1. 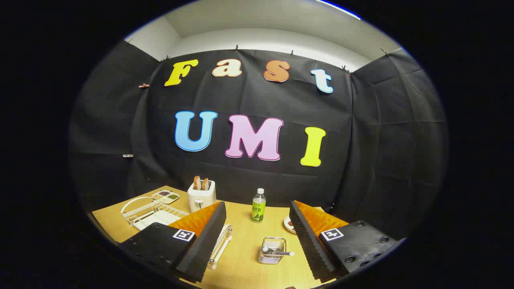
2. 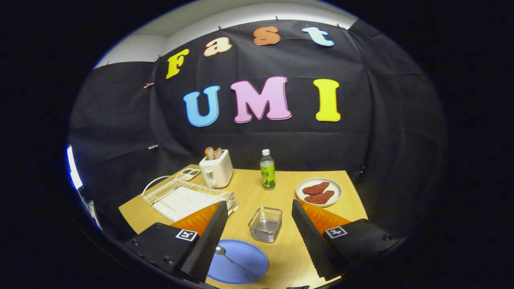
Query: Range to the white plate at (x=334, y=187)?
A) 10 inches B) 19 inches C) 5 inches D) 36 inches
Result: B) 19 inches
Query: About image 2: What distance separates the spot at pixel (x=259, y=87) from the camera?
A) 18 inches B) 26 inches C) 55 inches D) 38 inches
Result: B) 26 inches
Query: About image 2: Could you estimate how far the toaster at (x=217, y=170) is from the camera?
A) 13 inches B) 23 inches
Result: B) 23 inches
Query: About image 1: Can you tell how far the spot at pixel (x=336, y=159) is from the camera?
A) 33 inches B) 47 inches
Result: A) 33 inches
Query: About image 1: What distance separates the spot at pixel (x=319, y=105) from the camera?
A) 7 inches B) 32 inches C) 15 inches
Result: B) 32 inches
